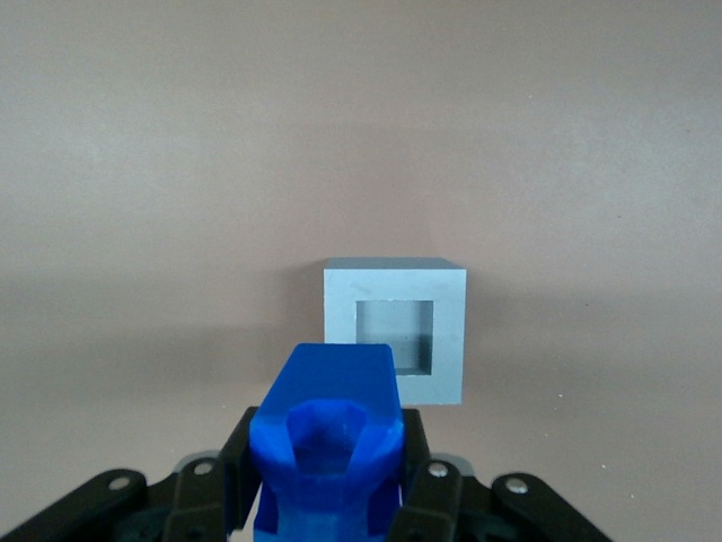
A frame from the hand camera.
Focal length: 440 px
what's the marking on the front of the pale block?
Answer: a square recess
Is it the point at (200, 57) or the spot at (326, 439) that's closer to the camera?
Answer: The spot at (326, 439).
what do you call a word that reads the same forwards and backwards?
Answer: it's called a palindrome, like 'level'.
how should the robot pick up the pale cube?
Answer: grip it by two opposite sides
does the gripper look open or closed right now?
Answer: it looks closed around the dark blue piece, though the fingertips aren't fully visible.
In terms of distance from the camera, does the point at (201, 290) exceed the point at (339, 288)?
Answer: Yes.
